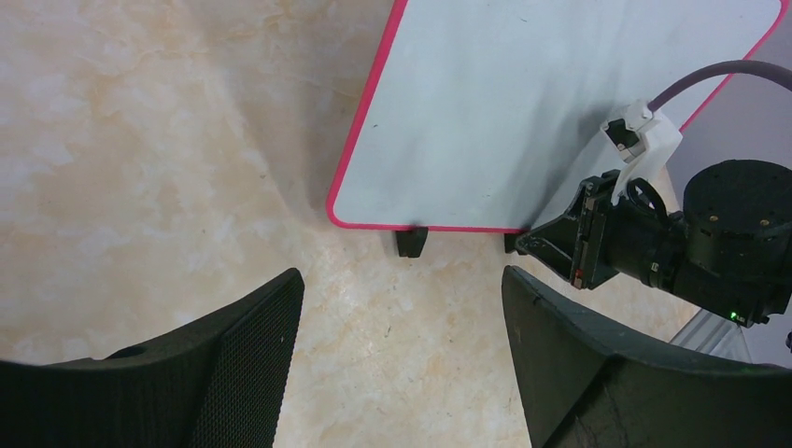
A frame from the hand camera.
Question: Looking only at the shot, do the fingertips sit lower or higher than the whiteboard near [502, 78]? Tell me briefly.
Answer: In the shot, the fingertips appear lower than the whiteboard near [502, 78].

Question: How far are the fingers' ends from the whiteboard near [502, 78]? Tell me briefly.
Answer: 204 mm.

